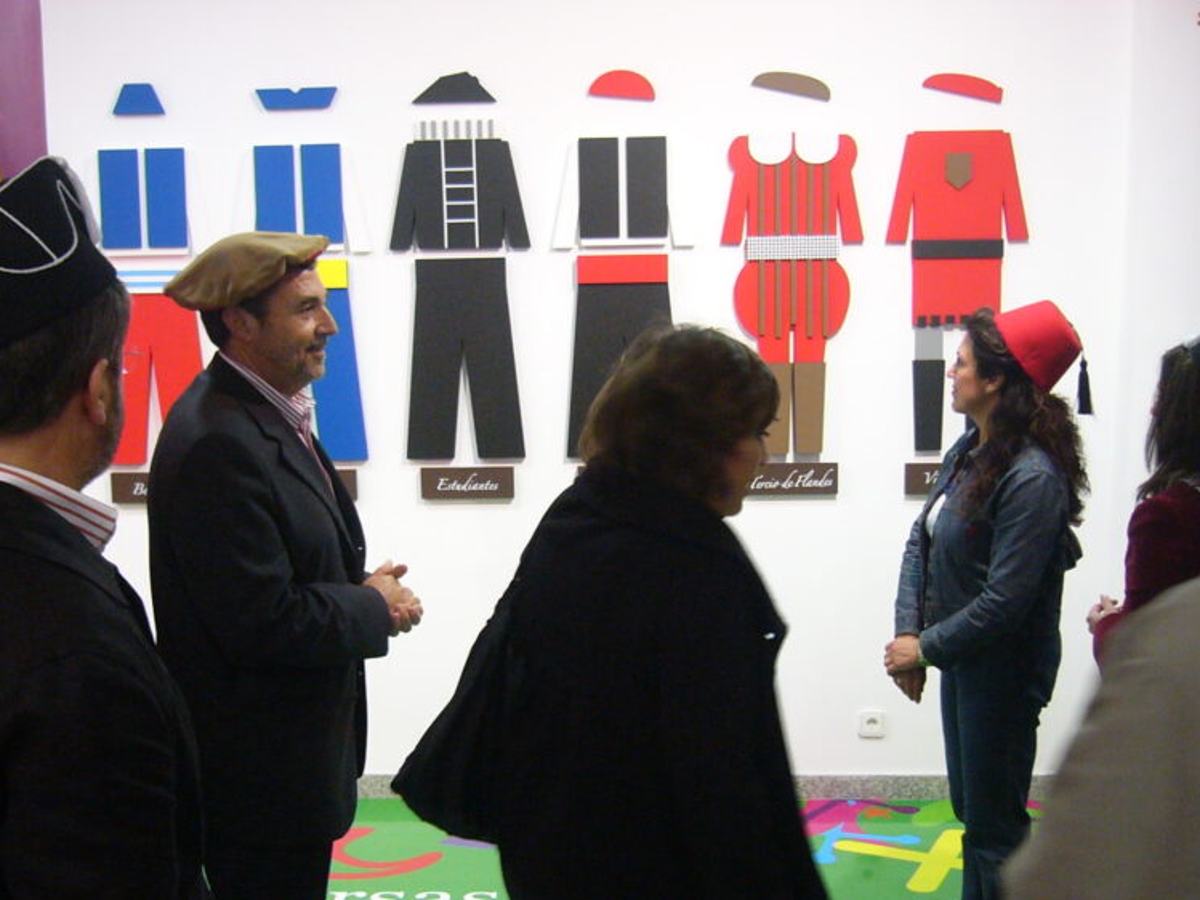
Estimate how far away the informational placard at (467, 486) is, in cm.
503.4
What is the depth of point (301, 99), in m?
4.850
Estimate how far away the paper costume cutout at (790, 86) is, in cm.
490.2
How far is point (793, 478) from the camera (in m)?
4.974
